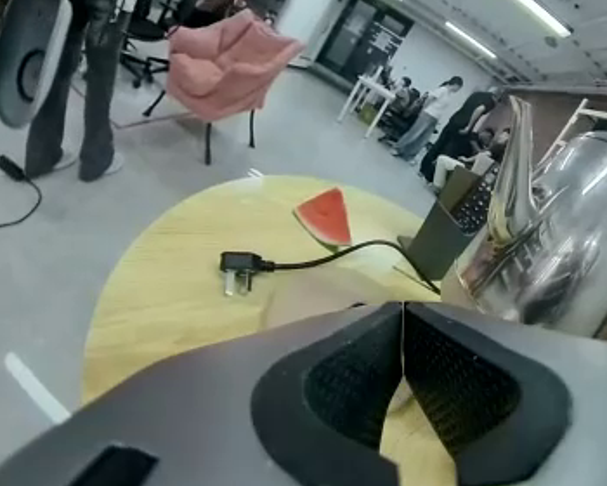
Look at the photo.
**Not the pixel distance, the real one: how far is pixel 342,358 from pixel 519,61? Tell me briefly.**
Straight-line distance, pixel 342,358 to pixel 519,61: 6.09 metres.

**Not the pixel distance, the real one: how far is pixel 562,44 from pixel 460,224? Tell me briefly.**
Straight-line distance, pixel 562,44 to pixel 460,224: 4.11 metres.

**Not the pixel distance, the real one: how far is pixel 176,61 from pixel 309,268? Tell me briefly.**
Straight-line distance, pixel 176,61 to pixel 309,268: 1.73 metres.

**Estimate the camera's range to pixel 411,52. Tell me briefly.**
Pixel 411,52 appears at a camera distance of 3.93 metres.

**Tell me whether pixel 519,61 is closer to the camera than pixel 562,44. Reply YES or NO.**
NO

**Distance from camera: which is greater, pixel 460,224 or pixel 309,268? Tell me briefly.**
Checking pixel 460,224 against pixel 309,268, the farther from the camera turns out to be pixel 460,224.

